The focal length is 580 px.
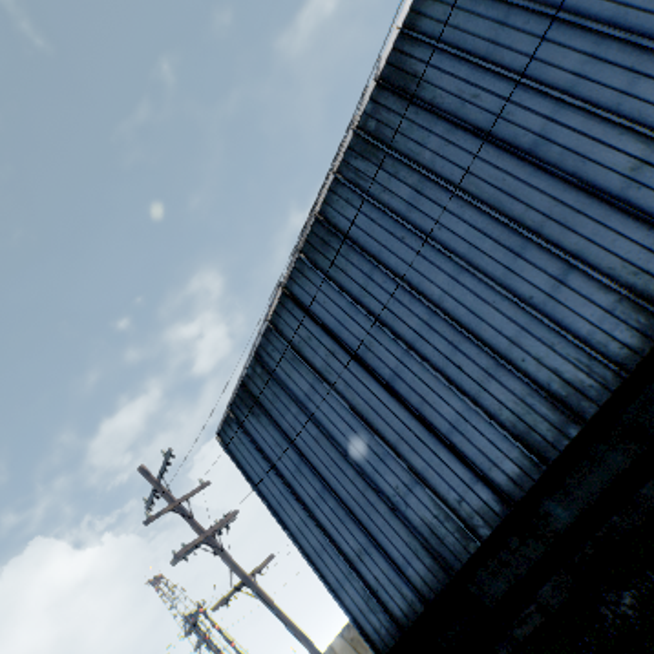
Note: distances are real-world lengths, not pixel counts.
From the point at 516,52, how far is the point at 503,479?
1038 cm

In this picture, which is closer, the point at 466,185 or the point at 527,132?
the point at 527,132

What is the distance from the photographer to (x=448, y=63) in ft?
50.9

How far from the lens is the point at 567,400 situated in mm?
14408

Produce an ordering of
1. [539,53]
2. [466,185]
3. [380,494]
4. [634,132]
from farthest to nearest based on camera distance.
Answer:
1. [380,494]
2. [466,185]
3. [539,53]
4. [634,132]

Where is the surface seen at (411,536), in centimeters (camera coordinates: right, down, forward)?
(237, 602, 1758)

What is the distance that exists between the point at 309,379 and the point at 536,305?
780cm

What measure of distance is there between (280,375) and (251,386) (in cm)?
170

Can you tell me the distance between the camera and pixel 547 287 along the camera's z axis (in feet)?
47.4

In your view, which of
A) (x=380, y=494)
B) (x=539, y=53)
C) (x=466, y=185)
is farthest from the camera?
(x=380, y=494)

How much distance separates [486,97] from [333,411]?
10.1m

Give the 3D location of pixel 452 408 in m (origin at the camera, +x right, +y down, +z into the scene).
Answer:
(3.26, 2.16, 16.36)

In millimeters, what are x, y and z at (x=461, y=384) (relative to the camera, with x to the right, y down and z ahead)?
(3449, 1496, 16114)

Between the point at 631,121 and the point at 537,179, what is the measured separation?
209cm

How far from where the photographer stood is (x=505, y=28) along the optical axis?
1450 centimetres

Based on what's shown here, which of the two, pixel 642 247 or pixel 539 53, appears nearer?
pixel 642 247

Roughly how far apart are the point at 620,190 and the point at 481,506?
8328 mm

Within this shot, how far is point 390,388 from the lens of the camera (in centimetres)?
1760

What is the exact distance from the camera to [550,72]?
13.9m

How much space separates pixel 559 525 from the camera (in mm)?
14987

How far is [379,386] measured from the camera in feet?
58.7

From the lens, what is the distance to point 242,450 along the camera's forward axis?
22431mm

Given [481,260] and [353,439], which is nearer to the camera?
[481,260]
